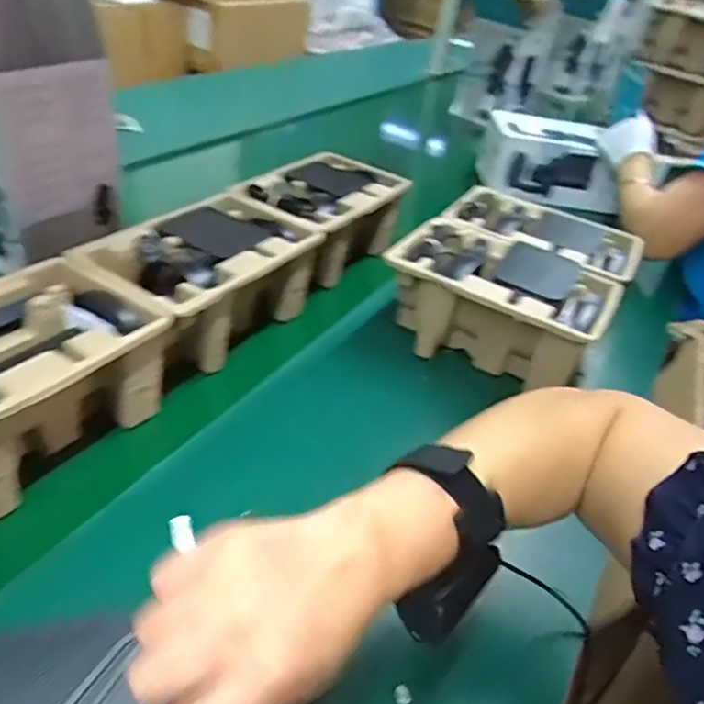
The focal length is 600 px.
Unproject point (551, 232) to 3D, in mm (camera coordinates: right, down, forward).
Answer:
(269, -161, 806)

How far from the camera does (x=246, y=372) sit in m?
0.747

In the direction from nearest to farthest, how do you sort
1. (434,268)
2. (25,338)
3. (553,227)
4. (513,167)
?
(25,338) → (434,268) → (553,227) → (513,167)

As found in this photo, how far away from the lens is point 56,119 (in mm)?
606

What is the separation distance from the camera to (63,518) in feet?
1.591

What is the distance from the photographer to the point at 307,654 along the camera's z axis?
0.243m

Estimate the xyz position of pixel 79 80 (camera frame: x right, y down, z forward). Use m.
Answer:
(-0.282, -0.281, 0.621)

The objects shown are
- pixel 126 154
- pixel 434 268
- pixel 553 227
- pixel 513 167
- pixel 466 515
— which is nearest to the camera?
pixel 466 515

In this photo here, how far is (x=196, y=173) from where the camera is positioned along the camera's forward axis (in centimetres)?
225.1

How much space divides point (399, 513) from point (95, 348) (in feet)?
0.941

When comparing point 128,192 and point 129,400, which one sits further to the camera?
point 128,192

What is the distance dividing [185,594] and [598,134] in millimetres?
1146

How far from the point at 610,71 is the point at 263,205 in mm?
1928

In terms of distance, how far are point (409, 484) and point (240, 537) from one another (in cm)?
9.2

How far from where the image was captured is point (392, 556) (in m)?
0.290

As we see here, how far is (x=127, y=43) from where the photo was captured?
5.459ft

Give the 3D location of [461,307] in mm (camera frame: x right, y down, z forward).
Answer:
(116, -47, 638)

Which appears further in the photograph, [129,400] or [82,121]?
[82,121]

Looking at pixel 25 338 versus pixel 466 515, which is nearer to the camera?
pixel 466 515

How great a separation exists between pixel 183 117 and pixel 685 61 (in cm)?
154.9

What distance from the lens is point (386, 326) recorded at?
71.1 cm

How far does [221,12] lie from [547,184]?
166.8cm

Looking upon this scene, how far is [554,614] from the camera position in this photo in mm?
439
